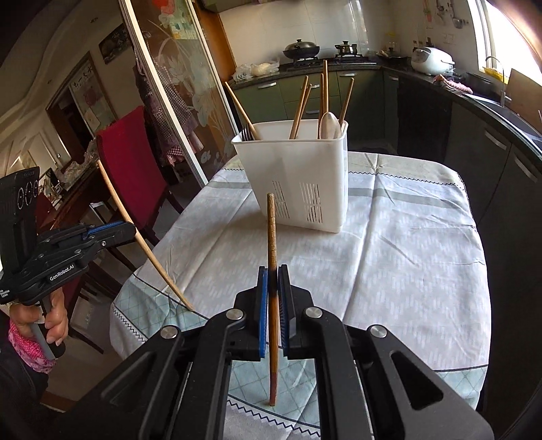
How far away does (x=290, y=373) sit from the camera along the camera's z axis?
19.0 cm

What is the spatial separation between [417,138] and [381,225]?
118.5 centimetres

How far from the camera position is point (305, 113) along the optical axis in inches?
60.42

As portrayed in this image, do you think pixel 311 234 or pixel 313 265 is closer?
pixel 313 265

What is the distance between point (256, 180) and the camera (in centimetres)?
28.8

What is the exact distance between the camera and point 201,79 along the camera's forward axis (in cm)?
104.7

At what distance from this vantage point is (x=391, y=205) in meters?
0.309

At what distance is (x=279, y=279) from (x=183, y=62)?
1286 mm

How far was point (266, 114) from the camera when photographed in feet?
5.163

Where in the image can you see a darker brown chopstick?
(272, 237)

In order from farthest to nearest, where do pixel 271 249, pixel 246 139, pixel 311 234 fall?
pixel 311 234
pixel 246 139
pixel 271 249

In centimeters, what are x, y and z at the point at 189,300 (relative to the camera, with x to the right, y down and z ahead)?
(-12.3, 11.9, 29.0)

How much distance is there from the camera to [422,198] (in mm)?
300

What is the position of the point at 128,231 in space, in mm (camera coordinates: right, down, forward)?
(-142, 8, 176)

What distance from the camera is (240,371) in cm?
20.2

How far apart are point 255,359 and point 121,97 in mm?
3096

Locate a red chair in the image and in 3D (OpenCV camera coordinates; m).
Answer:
[132,162], at (-0.711, -0.315, 0.885)

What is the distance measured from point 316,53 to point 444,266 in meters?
1.825

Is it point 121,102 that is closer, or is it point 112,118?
point 121,102
